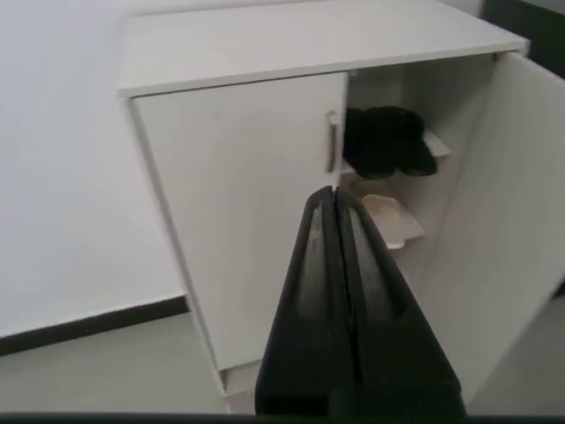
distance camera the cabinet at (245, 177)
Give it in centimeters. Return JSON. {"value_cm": 51.0}
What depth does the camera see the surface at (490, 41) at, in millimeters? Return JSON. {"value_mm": 495}
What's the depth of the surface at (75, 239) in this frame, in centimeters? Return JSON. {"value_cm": 86.3}
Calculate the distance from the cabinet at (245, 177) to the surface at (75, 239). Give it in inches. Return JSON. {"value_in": 21.4}
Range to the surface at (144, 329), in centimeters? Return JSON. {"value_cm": 106.1}
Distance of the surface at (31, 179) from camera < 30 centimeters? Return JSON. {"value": false}
